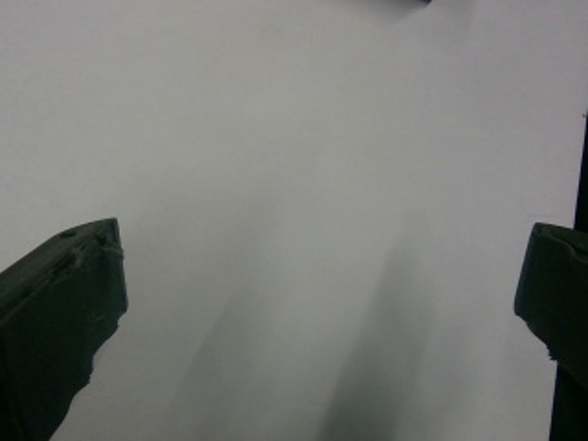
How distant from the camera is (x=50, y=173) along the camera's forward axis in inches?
6.00

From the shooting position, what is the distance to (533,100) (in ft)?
0.661

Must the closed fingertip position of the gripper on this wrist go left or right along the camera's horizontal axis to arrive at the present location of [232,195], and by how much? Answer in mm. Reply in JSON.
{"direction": "left", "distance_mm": 31}

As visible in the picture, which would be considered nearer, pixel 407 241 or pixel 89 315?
pixel 89 315

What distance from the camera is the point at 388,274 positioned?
147mm

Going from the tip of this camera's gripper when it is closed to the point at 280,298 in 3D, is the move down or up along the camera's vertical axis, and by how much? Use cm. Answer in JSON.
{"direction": "down", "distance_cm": 1.9}

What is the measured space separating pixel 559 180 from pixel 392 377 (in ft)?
0.390

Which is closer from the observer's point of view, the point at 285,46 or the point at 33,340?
the point at 33,340

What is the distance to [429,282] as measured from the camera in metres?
0.147

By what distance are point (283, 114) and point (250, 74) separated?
0.029 metres

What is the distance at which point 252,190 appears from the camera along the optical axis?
0.519 feet

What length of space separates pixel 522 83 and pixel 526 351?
13.9 cm

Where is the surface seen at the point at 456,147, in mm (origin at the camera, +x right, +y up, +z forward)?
(73, 33, 180)

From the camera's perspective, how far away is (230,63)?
19.2 cm

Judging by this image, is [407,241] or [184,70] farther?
[184,70]

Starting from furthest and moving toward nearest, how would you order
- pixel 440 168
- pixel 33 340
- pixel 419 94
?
pixel 419 94
pixel 440 168
pixel 33 340

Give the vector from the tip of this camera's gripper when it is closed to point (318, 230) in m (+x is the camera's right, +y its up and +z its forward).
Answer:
(0.003, 0.004, 0.039)

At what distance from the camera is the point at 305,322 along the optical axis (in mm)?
135

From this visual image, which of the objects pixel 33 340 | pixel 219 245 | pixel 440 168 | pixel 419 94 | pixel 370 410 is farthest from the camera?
pixel 419 94

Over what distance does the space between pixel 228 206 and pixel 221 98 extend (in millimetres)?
57

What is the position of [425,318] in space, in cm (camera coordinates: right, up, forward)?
(4.6, -3.4, 14.0)

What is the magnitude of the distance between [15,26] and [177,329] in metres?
0.174

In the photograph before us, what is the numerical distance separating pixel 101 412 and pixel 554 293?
121 mm

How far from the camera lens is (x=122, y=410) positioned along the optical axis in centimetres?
11.6

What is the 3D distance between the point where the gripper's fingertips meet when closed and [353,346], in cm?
4.1

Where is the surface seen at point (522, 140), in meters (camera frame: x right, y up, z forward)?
(0.106, 0.037, 0.187)

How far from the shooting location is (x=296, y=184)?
6.36 inches
